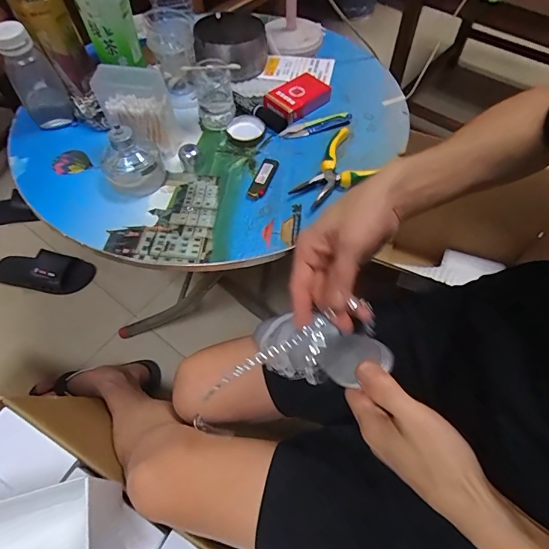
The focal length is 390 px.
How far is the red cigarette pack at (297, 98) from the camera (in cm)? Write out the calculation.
Endpoints: (272, 110), (324, 82)
True size ≈ 8.8 cm
Size in pixels = √((324 - 272)² + (110 - 82)²) = 59 px
Distance = focal length × true size / size in pixels = 390 × 8.8 / 59 = 58.2 cm
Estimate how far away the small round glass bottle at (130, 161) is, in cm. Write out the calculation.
Endpoints: (127, 126), (127, 195)
True size ≈ 8.4 cm
Size in pixels = 195 - 126 = 69 px
Distance = focal length × true size / size in pixels = 390 × 8.4 / 69 = 47.5 cm
